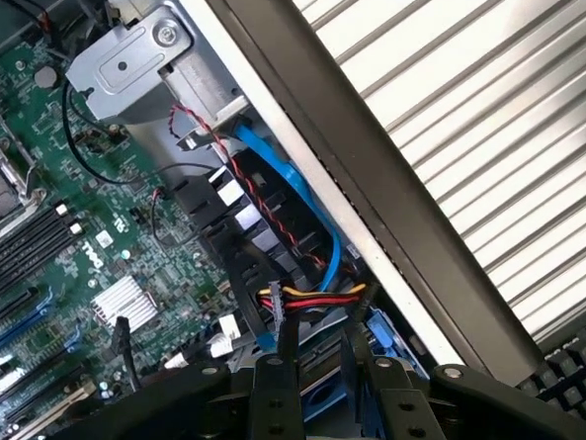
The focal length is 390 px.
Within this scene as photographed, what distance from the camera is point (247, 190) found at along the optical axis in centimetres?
26.5

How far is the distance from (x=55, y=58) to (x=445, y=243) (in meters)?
0.360

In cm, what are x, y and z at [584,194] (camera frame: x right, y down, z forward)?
(28.0, -2.5, 37.1)

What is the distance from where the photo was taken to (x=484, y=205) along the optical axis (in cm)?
37.1

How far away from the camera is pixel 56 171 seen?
1.159 ft

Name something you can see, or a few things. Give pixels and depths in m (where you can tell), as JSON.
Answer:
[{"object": "keyboard", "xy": [575, 372], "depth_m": 0.332}, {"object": "blue data cable", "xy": [297, 186]}]

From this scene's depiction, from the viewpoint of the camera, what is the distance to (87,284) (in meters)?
0.355

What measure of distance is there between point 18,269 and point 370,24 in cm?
40.0

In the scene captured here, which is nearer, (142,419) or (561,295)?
(142,419)

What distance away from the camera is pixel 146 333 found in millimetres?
356

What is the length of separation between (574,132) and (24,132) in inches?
20.28

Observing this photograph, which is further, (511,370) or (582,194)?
(582,194)

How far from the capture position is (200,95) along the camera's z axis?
26.6 centimetres

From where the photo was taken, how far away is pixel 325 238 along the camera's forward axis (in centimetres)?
26.3

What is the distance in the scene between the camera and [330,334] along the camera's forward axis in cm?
22.1

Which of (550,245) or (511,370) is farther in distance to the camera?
(550,245)

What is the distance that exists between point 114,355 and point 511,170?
413 millimetres

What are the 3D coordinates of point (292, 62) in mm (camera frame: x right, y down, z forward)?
(0, -78, 194)
